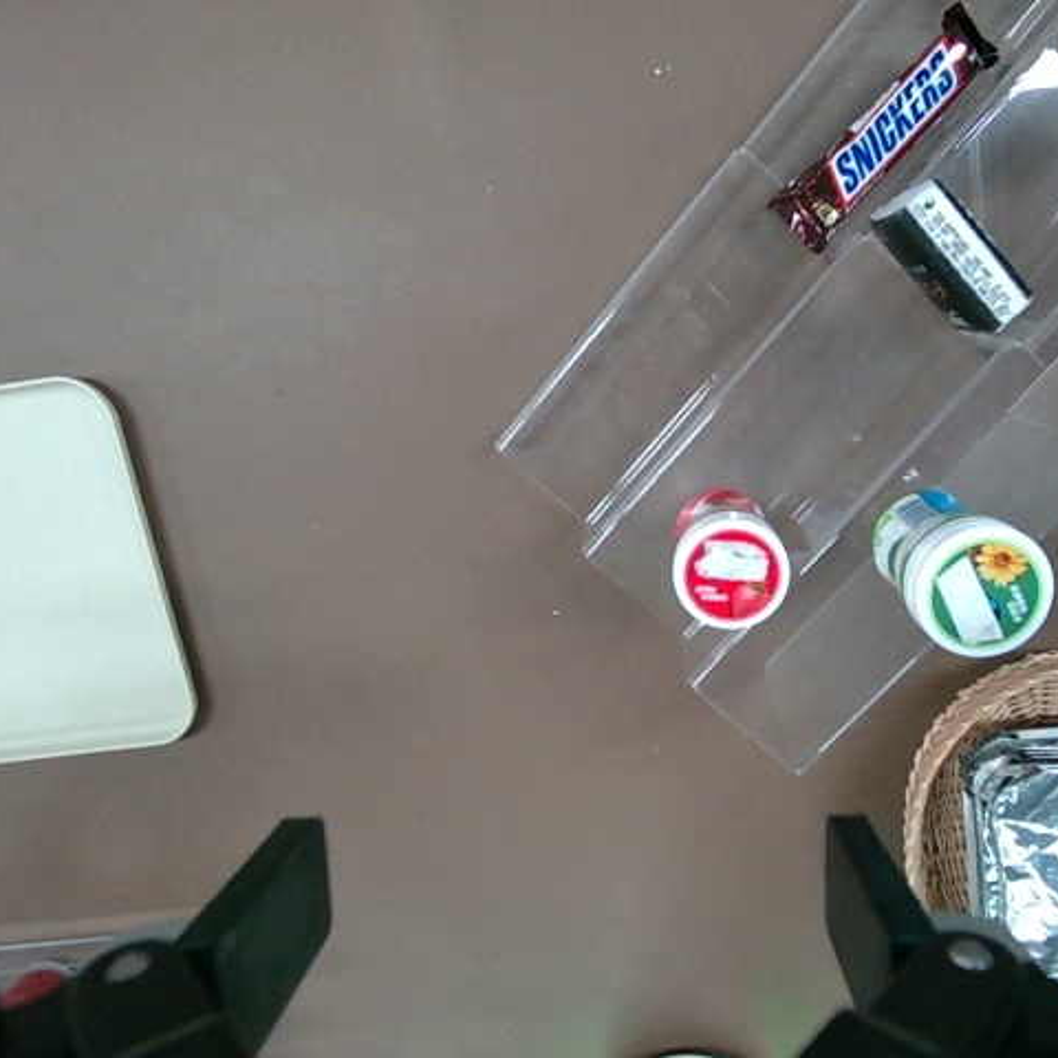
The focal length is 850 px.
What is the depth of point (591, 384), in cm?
54.8
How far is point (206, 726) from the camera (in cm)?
61.6
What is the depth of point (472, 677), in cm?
60.0
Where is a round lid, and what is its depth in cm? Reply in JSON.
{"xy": [728, 556], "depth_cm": 39.7}
